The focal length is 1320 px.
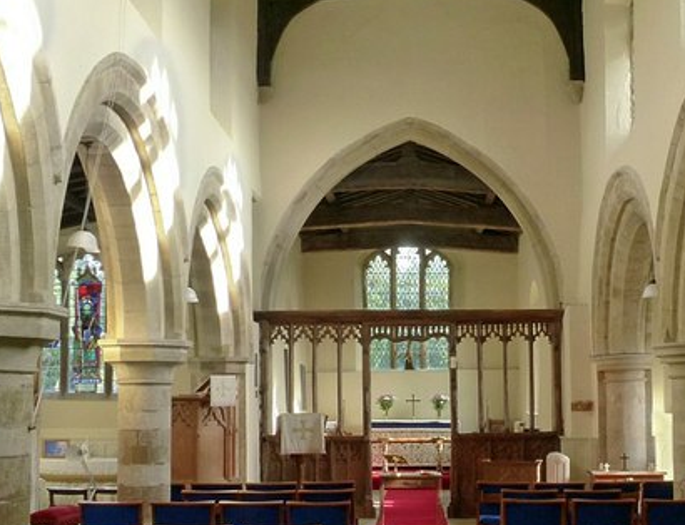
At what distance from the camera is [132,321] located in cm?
1102

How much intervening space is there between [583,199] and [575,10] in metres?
2.40

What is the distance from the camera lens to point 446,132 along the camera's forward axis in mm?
16829

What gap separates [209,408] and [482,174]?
5226 millimetres

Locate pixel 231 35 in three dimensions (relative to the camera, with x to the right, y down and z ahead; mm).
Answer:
(-1246, -2545, 14792)

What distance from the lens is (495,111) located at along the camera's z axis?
1678 cm

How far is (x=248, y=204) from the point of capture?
16.1m

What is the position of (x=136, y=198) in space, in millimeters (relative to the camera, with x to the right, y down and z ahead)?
(-1668, -525, 10781)

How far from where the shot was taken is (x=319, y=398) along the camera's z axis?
86.3 ft

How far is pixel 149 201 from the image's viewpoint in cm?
1109

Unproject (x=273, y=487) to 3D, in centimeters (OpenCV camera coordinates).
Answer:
(-59, 192, 1145)

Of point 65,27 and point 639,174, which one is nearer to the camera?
point 65,27

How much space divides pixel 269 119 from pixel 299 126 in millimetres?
402

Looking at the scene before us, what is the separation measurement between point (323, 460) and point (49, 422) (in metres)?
5.73

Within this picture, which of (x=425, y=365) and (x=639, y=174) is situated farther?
(x=425, y=365)

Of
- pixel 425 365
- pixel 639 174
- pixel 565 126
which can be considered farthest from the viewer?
pixel 425 365

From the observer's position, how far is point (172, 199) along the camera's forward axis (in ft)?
37.6

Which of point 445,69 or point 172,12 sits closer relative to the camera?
point 172,12

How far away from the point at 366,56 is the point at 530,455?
18.0 feet

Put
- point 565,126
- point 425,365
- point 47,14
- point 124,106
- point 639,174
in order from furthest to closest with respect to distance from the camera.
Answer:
point 425,365 → point 565,126 → point 639,174 → point 124,106 → point 47,14

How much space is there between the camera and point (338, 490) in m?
11.1

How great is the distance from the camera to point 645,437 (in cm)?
1493

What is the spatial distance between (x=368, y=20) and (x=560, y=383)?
208 inches
